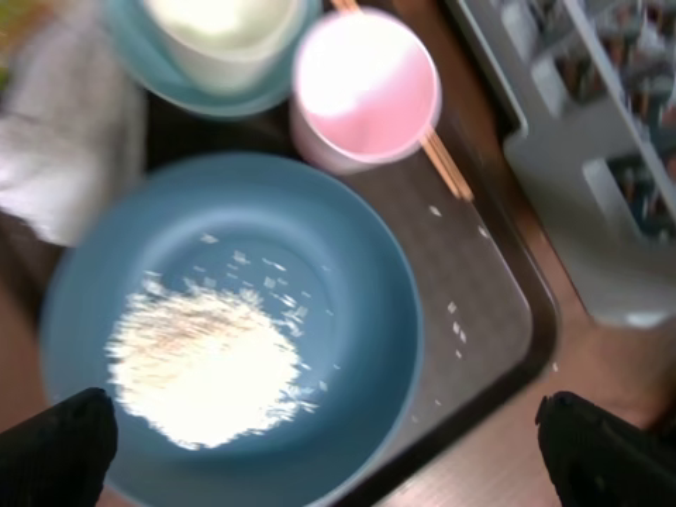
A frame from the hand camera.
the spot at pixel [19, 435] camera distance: 0.070 m
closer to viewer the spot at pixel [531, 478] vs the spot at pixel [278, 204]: The spot at pixel [278, 204]
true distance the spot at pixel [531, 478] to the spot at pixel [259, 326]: 0.231 m
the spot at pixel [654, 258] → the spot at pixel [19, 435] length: 0.323 m
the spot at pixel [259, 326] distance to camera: 0.289 m
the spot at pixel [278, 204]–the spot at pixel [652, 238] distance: 0.228 m
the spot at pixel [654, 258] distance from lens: 0.282 m
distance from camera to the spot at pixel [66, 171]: 0.251 m
